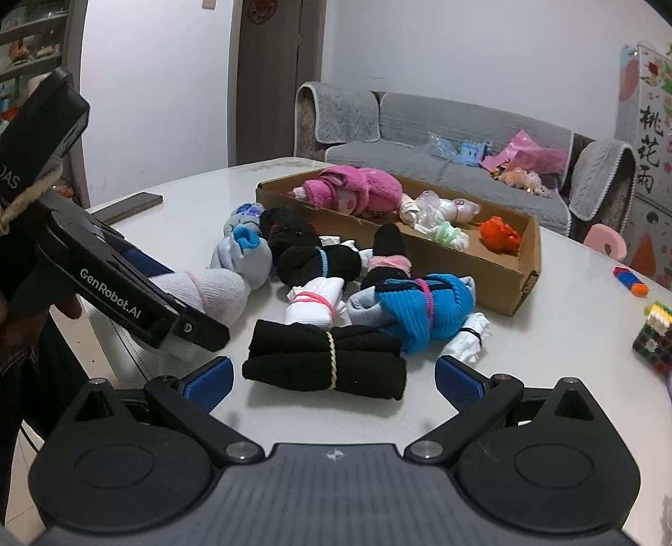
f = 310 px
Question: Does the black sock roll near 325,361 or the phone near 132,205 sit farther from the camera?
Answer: The phone

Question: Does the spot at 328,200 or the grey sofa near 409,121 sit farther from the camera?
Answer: The grey sofa near 409,121

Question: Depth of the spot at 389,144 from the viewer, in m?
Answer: Approx. 1.588 m

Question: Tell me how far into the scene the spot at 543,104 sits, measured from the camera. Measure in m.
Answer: Approx. 1.211 m

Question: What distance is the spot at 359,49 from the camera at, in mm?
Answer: Approx. 1669 mm

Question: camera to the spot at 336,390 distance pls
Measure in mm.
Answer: Approx. 174 mm

